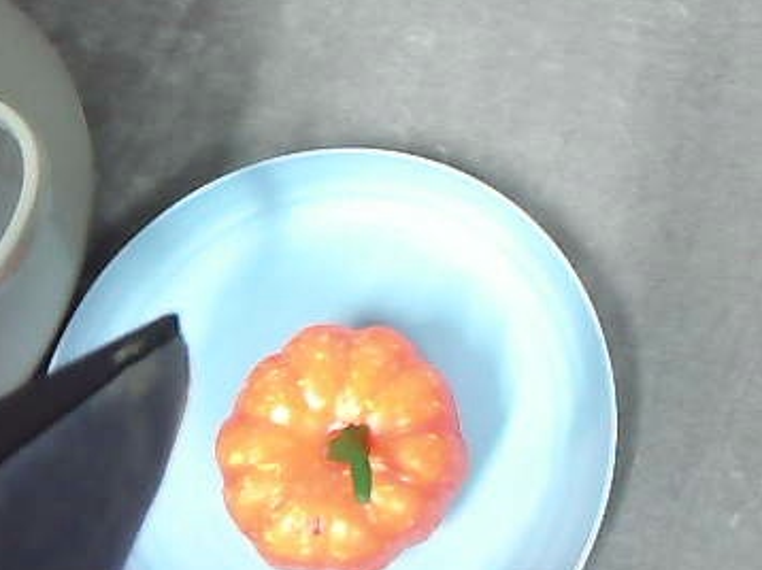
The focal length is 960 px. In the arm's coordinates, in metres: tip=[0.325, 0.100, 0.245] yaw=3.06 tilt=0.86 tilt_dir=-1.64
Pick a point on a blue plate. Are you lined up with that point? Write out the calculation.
Blue plate: at (352, 237)
Spot straight below the gripper: (508, 534)
Error right in the image ≈ -0.063 m
Error up in the image ≈ 0.107 m
Image right, in the arm's axes = (cos(yaw), sin(yaw)) = (cos(3.06), sin(3.06)) = (-0.997, 0.082)
Image up, in the arm's axes = (-sin(yaw), cos(yaw)) = (-0.082, -0.997)
Move = error right * image right + error up * image up = -0.063 * (-0.997, 0.082) + 0.107 * (-0.082, -0.997) = (0.054, -0.112) m
New position = tip + move = (0.325, 0.100) + (0.054, -0.112) = (0.379, -0.012) m
Length of the move = sqrt(0.054^2 + (-0.112)^2) = 0.124 m
Lined up (within 0.02 m)? 0.124 >= 0.02, so no
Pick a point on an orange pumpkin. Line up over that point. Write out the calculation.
Orange pumpkin: at (341, 454)
Spot straight below the gripper: (508, 534)
Error right in the image ≈ -0.051 m
Error up in the image ≈ 0.016 m
Image right, in the arm's axes = (cos(yaw), sin(yaw)) = (cos(3.06), sin(3.06)) = (-0.997, 0.082)
Image up, in the arm's axes = (-sin(yaw), cos(yaw)) = (-0.082, -0.997)
Move = error right * image right + error up * image up = -0.051 * (-0.997, 0.082) + 0.016 * (-0.082, -0.997) = (0.050, -0.020) m
New position = tip + move = (0.325, 0.100) + (0.050, -0.020) = (0.375, 0.080) m
Length of the move = sqrt(0.050^2 + (-0.020)^2) = 0.054 m
Lined up to begin with (within 0.02 m)? 0.054 >= 0.02, so no
